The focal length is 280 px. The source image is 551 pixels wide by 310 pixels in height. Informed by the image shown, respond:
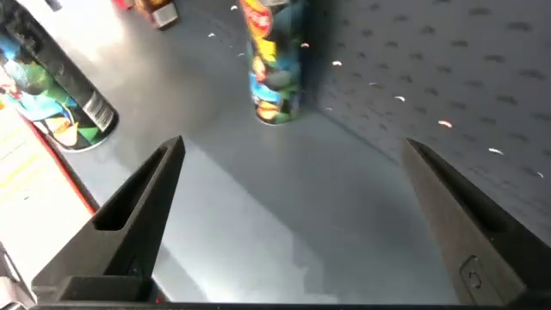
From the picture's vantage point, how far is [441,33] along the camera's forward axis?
23.1cm

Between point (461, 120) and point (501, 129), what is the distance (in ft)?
0.105

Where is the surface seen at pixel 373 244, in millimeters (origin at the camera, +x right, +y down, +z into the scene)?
(113, 102, 318)

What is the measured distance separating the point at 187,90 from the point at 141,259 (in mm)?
402

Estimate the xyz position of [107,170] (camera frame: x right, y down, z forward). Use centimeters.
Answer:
(-22.4, 2.3, 38.3)

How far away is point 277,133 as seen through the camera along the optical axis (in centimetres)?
39.9

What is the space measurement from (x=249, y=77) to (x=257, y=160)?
0.513 ft

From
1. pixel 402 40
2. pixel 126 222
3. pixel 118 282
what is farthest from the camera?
pixel 402 40

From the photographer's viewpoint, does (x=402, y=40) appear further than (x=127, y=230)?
Yes

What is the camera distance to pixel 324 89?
1.219 ft

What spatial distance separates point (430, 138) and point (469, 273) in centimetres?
26.3

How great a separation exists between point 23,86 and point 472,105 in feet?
1.247

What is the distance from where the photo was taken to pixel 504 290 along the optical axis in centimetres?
6.7

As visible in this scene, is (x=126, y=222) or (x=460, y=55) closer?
(x=126, y=222)

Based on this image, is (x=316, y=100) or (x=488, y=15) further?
(x=316, y=100)

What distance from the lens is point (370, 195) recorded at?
13.63 inches

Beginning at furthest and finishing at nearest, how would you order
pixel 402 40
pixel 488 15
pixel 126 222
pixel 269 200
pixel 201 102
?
pixel 201 102
pixel 269 200
pixel 402 40
pixel 488 15
pixel 126 222

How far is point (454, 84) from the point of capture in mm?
254

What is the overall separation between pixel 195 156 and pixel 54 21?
477mm

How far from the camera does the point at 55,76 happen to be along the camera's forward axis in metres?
0.237

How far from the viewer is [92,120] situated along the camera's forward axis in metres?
0.277

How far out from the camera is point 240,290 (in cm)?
30.0

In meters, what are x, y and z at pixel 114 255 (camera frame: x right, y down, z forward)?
(-0.039, 0.025, 0.069)
